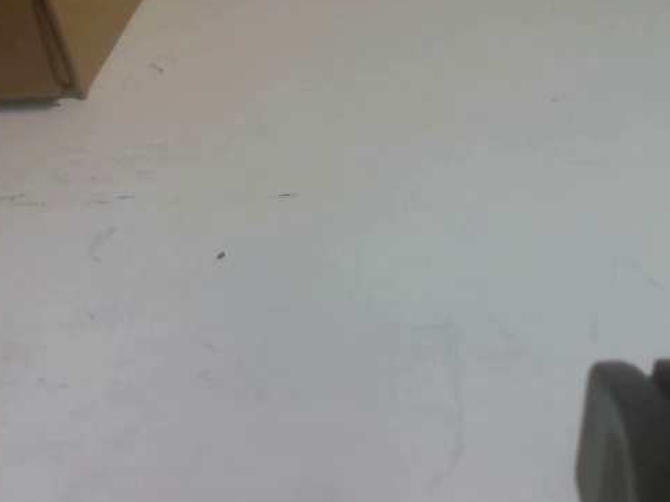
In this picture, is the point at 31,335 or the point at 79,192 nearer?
the point at 31,335

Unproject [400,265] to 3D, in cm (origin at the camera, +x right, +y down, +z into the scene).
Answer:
(2.7, 0.6, 34.3)

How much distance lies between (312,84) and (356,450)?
25.4cm

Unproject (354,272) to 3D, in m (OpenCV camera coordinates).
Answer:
(0.008, 0.009, 0.342)

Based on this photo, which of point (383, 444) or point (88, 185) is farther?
point (88, 185)

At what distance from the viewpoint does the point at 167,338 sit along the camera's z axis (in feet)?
1.058

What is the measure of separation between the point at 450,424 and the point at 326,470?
45 millimetres

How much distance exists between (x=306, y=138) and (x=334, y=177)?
39 millimetres

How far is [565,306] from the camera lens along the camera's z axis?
12.44 inches

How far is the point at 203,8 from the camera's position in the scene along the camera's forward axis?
56.7 centimetres

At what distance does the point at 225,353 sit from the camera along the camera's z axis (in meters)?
0.313

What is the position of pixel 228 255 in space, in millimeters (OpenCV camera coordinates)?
(-46, 2, 358)

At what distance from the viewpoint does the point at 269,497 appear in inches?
10.32

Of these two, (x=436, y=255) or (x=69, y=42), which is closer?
(x=436, y=255)

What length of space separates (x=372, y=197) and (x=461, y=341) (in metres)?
0.099

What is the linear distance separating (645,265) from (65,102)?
327 mm

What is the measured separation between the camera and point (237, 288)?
341mm

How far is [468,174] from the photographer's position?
38.9cm

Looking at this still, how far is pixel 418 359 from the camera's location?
30.2 cm

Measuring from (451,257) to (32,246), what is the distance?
0.616 feet

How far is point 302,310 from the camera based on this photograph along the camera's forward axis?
32.8 cm

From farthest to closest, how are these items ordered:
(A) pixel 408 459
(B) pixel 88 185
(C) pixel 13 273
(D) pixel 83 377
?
(B) pixel 88 185 > (C) pixel 13 273 > (D) pixel 83 377 > (A) pixel 408 459

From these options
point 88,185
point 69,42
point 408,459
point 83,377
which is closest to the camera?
point 408,459
